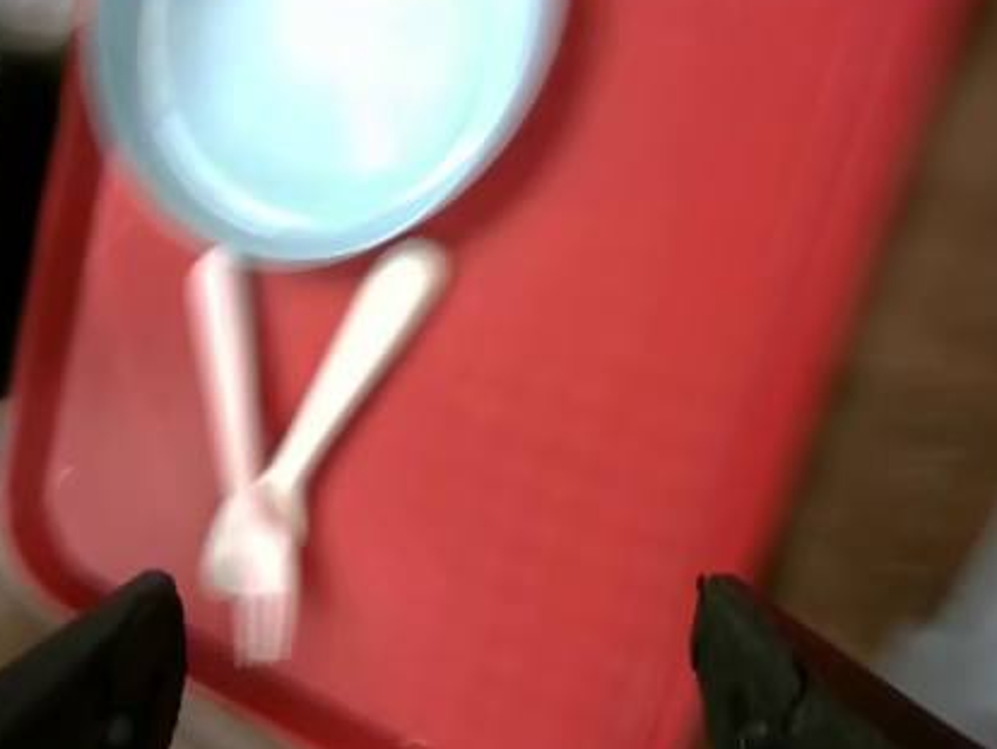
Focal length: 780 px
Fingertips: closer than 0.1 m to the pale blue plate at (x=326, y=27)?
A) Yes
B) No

B)

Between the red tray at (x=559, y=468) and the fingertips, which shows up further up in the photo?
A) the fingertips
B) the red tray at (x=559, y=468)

B)

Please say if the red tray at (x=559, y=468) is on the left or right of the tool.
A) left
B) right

B)

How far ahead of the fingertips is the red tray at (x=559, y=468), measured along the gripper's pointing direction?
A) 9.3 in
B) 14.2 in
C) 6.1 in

C)

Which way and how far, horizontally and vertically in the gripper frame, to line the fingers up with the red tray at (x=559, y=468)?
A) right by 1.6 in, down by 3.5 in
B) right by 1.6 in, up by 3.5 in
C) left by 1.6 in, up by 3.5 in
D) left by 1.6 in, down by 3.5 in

A)

